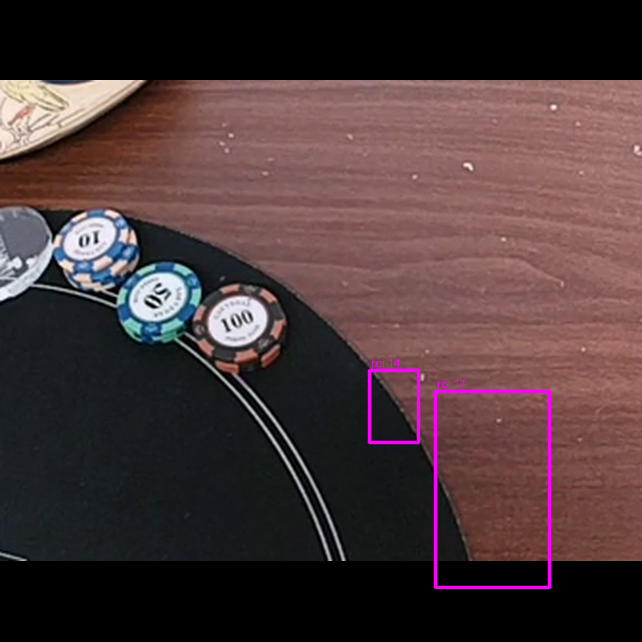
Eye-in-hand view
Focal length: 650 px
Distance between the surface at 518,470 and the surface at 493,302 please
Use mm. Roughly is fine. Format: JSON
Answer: {"result_mm": 83}
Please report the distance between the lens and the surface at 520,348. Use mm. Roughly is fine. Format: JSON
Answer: {"result_mm": 284}
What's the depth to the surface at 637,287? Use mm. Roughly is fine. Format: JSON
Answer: {"result_mm": 302}
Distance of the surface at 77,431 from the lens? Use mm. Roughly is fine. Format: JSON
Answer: {"result_mm": 265}
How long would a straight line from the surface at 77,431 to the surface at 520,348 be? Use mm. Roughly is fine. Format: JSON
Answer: {"result_mm": 199}
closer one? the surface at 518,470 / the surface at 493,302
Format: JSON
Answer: {"result": "surface at 518,470"}
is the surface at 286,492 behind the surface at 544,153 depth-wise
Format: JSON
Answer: {"result": false}
